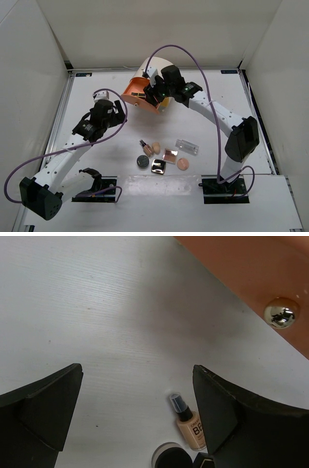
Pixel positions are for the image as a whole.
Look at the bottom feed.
Horizontally, the gold knob near (281, 313) is offset from the gripper to the right.
To be in line with the black round compact near (172, 458), the fingertips should slide 2 in to the right.
The lateral move that lines the hand up with the foundation bottle near (188, 426) is 3 in to the right.
